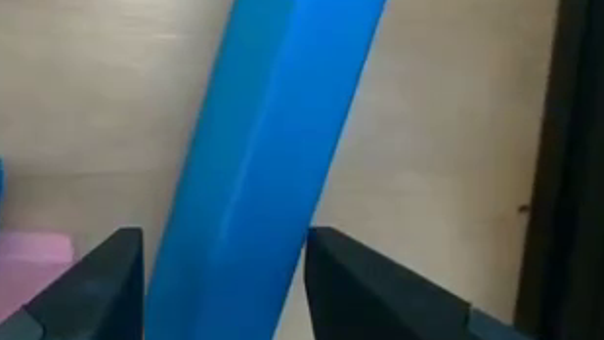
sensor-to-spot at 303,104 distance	3.9 inches
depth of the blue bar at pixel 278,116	3.9 inches
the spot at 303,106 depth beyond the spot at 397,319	1.1 inches
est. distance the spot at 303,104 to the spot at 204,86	1.1 inches
